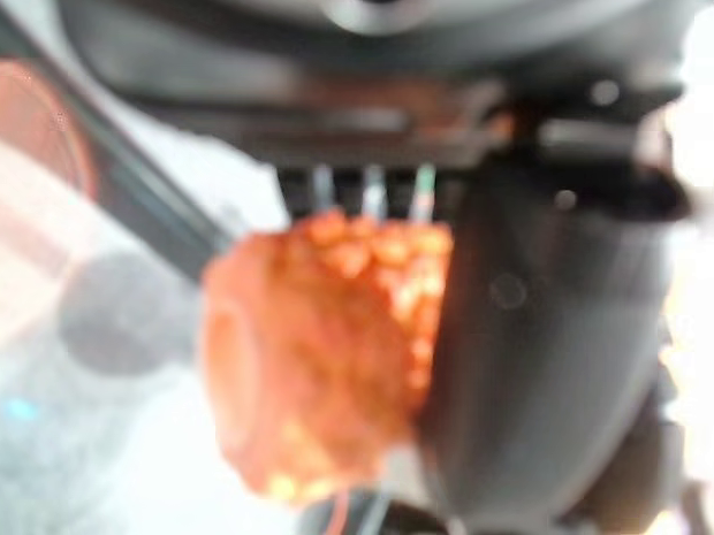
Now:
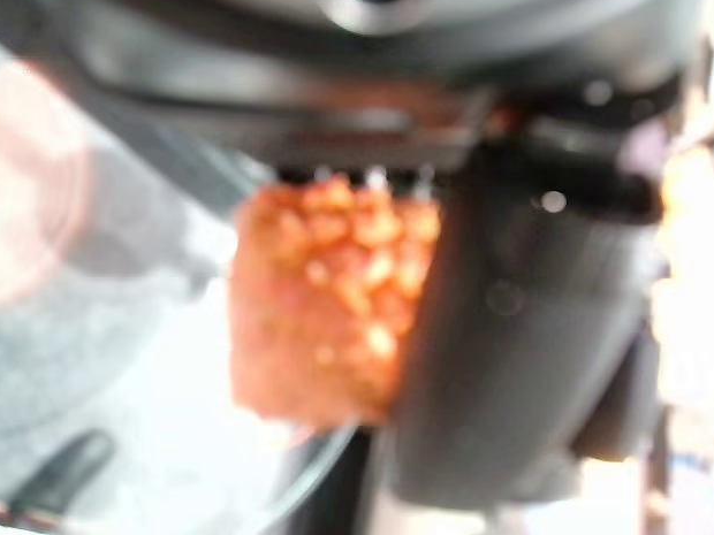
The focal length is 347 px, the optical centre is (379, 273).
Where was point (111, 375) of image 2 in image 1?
[108, 484]
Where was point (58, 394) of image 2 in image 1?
[53, 506]
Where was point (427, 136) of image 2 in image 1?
on the gripper
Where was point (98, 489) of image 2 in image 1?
out of view
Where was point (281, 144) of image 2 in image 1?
on the gripper
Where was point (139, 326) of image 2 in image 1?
[142, 427]
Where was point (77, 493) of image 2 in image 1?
out of view
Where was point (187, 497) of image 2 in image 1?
out of view
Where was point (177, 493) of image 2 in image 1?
out of view
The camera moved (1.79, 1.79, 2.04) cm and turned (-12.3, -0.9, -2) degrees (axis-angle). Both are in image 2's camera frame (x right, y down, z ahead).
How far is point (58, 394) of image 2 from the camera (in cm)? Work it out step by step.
Match in image 1: (53, 506)
Lens distortion: too large to triangulate
Estimated depth ≈ 43.7 cm
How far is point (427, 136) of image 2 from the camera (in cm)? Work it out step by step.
Match in image 1: it moves with the camera, so can't triangulate
Estimated depth ≈ 7.5 cm
